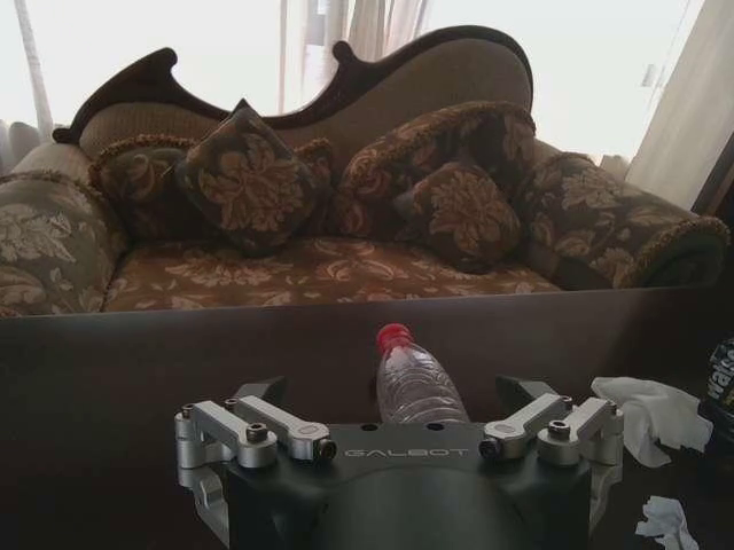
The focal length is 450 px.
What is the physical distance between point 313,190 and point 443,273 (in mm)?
465

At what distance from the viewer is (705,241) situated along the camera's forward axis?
1.171 metres

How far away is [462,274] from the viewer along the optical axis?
138.7 centimetres

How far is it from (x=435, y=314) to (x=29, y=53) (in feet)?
6.764

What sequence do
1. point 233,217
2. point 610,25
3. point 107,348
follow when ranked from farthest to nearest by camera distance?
point 610,25 > point 233,217 > point 107,348

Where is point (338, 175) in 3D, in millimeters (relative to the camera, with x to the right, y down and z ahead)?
(-103, -354, 1525)

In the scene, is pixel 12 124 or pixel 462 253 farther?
pixel 12 124

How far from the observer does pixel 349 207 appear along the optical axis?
4.850 ft

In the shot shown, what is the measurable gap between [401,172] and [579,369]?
3.620 feet

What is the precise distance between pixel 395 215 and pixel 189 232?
63.7 cm

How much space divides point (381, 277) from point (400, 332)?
887 millimetres

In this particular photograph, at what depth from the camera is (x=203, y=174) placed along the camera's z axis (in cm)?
124.1

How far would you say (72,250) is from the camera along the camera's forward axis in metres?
1.013

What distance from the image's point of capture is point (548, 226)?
4.822 ft

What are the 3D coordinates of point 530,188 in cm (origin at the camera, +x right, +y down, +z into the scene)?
(56.4, -32.4, 158.1)

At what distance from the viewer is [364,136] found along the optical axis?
160.6 centimetres

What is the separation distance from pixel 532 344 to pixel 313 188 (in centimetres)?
99.3

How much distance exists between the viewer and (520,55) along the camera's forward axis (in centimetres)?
168.2

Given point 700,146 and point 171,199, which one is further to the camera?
point 700,146

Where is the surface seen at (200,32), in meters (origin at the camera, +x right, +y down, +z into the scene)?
(-0.706, -1.035, 1.869)

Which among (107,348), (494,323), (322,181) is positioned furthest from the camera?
(322,181)

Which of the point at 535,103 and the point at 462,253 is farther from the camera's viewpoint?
the point at 535,103

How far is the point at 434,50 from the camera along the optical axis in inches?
62.17
